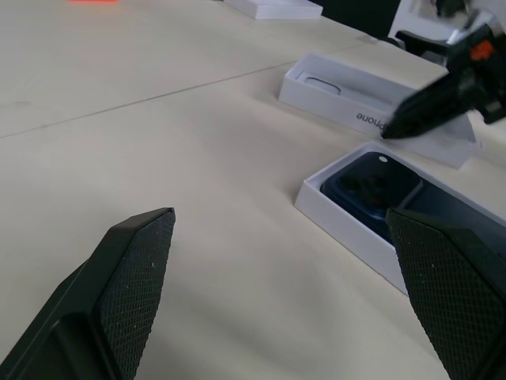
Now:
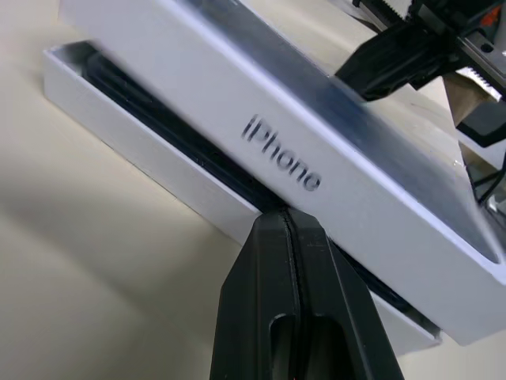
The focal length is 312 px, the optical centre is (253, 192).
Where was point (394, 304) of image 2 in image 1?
out of view
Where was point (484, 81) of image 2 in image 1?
out of view
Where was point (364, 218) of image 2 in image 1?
out of view
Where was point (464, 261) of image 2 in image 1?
out of view
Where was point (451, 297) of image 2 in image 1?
out of view
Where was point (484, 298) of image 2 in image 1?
out of view
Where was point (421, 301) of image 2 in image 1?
out of view
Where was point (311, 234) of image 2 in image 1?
on the gripper
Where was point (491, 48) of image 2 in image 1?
out of view
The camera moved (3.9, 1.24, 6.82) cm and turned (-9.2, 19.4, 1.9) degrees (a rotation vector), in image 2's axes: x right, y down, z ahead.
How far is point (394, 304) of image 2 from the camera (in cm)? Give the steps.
In image 1: out of view, so can't triangulate
Depth: about 9.8 cm
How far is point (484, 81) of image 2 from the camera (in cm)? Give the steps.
In image 1: out of view, so can't triangulate
Depth: about 16.2 cm
